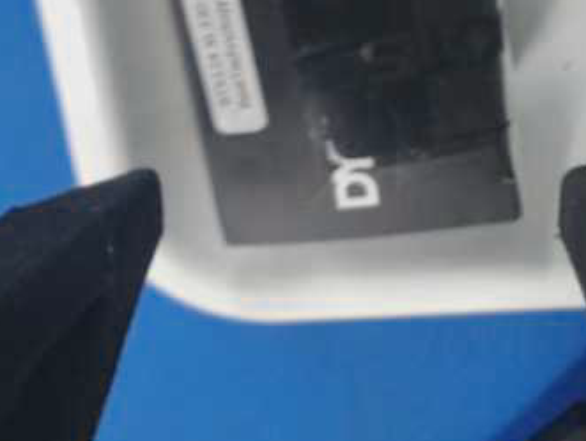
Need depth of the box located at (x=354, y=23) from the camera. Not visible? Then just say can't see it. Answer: 16.0 centimeters
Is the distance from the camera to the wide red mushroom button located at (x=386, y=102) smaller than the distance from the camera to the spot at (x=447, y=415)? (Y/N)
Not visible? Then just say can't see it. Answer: can't see it
